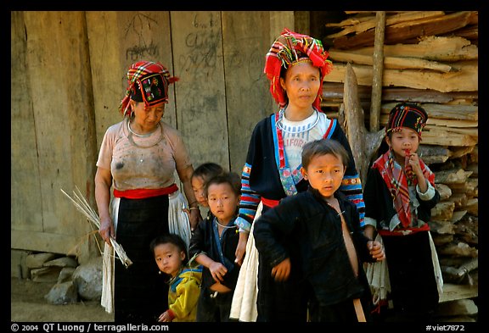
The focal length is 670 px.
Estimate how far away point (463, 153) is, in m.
4.781
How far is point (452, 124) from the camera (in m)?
4.727
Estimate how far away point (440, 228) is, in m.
4.680
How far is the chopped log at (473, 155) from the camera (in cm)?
487.1
